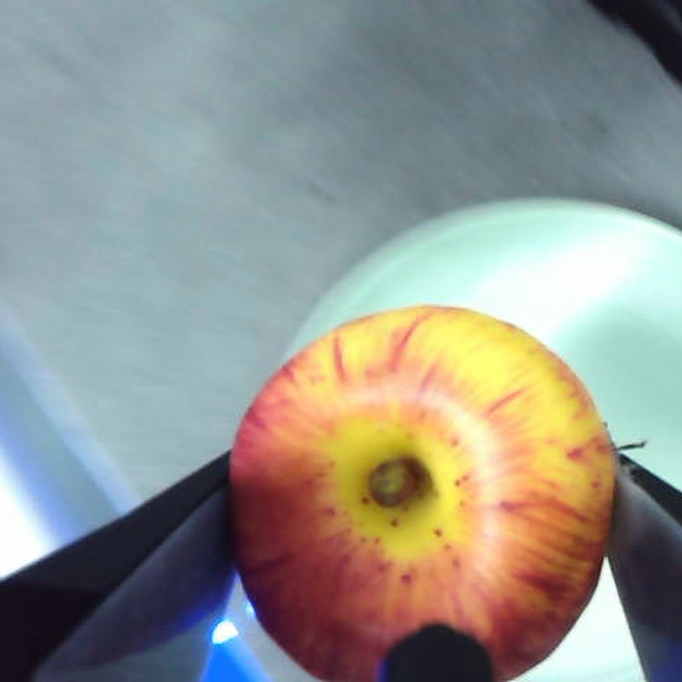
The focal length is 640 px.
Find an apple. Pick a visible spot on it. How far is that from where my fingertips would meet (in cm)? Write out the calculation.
Where the fingertips would meet: pixel (427, 462), depth: about 13.4 cm
Apple: pixel (424, 461), depth: about 10.5 cm
Forward = object depth - fingertip depth = 10.5 - 13.4 = -2.9 cm
Right of the fingertips: about 0.0 cm
Down from the fingertips: about -0.6 cm
Distance = sqrt(forward^2 + right^2 + down^2) = sqrt((-2.9)^2 + 0.0^2 + (-0.6)^2) = 3.0 cm
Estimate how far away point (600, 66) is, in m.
0.269
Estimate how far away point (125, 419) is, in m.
0.286
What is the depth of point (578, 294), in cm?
24.9
